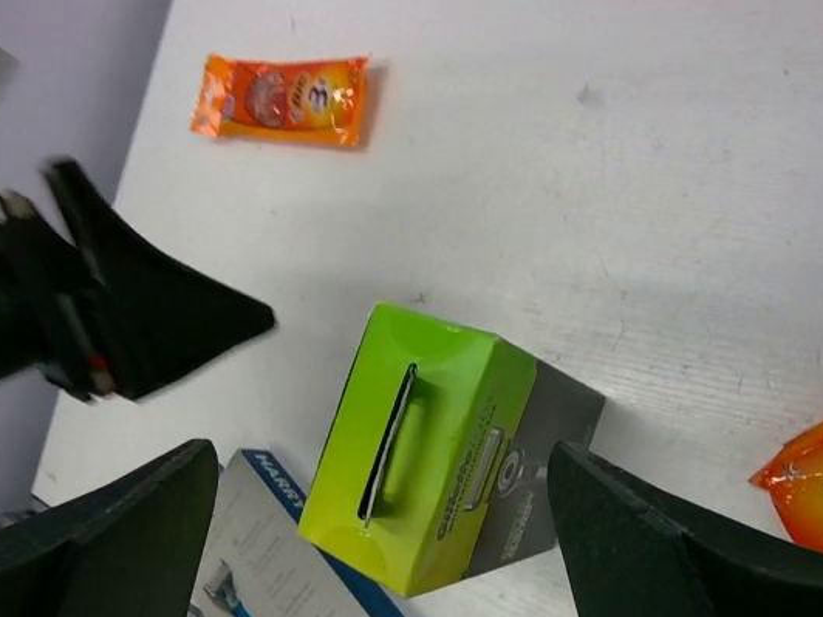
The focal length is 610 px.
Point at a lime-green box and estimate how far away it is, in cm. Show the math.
Pixel: (427, 494)
Edges: (405, 594), (494, 335)
Size in the image = √((494 - 405)² + (594 - 335)²) = 274 px
Real size ≈ 9.4 cm
Depth = focal length × real size / size in the image = 610 × 9.4 / 274 = 20.9 cm
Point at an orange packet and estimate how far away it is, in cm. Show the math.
Pixel: (303, 102)
Edges: (276, 138), (281, 64)
Size in the image = √((281 - 276)² + (138 - 64)²) = 74 px
Real size ≈ 6.4 cm
Depth = focal length × real size / size in the image = 610 × 6.4 / 74 = 52.8 cm
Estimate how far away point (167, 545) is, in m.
0.118
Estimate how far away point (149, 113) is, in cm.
63.9
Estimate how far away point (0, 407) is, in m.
0.643
